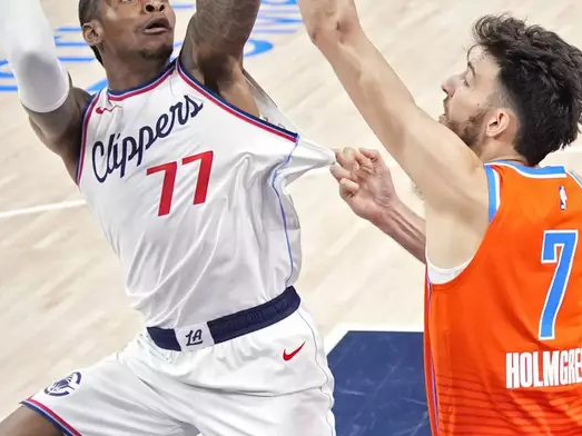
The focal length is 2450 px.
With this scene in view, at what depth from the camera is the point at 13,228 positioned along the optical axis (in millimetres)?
16659

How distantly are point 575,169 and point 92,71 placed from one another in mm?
7171

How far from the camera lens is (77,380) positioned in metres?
8.62

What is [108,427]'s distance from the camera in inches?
335

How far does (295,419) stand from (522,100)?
2042mm

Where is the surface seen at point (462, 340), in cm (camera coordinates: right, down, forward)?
(45, 33, 649)

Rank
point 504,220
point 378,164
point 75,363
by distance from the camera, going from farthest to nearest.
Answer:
point 75,363, point 378,164, point 504,220

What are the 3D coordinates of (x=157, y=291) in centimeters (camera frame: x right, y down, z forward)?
(-46, 25, 838)

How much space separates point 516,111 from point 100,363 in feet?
8.97

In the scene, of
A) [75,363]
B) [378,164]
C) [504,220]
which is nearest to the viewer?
[504,220]

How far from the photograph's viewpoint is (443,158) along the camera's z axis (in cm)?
616

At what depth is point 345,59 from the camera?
6406 mm

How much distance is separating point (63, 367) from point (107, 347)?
390 mm

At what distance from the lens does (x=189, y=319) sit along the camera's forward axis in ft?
27.4

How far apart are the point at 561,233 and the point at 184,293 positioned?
2.27 m

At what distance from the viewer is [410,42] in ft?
76.4

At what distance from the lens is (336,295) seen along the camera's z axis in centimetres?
1406

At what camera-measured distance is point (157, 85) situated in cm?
838

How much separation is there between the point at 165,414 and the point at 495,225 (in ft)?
8.54

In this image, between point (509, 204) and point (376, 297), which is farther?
point (376, 297)

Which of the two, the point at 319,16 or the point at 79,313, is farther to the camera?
the point at 79,313

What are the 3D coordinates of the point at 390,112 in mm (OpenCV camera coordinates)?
(255, -271, 6312)

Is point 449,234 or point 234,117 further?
point 234,117
